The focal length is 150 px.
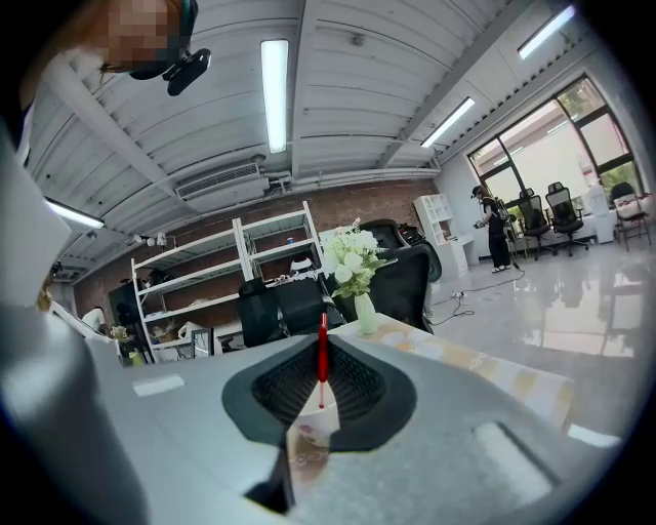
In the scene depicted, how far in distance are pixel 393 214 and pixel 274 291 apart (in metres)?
2.809

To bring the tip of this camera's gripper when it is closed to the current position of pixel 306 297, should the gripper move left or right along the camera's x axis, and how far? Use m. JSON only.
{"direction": "left", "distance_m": 0.190}

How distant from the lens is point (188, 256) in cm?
210.0

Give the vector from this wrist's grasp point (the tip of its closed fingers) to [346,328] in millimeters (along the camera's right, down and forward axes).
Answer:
(85, 199, 420)

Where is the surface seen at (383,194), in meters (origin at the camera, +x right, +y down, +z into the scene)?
(1.283, -1.414, 3.122)

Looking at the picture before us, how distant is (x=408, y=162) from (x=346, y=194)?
184.8cm

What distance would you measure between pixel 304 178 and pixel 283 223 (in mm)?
866

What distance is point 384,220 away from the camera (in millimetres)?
668

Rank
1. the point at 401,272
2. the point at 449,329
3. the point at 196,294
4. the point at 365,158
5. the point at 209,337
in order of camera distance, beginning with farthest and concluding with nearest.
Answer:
the point at 365,158, the point at 196,294, the point at 449,329, the point at 401,272, the point at 209,337

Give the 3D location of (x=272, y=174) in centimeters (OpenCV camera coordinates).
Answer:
(-85.7, -136.0, 225.2)

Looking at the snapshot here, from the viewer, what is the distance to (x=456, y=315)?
1437 mm

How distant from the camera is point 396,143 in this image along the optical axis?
2354mm

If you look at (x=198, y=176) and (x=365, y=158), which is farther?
(x=365, y=158)

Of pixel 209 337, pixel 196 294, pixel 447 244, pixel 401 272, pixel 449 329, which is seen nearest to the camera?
pixel 209 337

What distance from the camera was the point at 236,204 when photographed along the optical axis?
245.4cm

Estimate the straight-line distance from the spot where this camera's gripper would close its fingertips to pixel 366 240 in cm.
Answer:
29.4

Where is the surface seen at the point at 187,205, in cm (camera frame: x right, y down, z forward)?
(-232.7, -89.9, 201.7)

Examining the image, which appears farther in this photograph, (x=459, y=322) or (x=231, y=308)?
(x=231, y=308)

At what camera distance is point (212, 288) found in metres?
2.246

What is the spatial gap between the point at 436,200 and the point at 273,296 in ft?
12.633

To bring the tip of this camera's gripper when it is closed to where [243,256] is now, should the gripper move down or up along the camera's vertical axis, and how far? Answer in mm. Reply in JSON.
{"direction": "up", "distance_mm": 79}

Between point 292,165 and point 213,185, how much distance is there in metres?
1.218

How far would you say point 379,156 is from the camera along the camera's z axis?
9.108 ft

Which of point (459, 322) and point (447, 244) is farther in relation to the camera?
point (447, 244)

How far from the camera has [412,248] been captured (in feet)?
2.034

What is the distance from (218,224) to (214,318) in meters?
1.645

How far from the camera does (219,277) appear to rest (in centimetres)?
229.8
